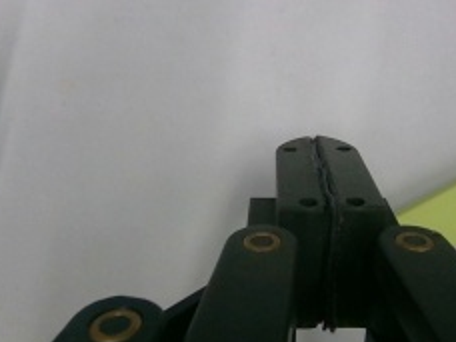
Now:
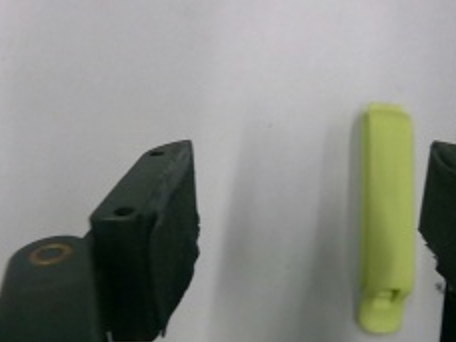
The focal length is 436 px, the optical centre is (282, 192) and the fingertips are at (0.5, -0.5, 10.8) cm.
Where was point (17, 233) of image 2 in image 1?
[71, 301]
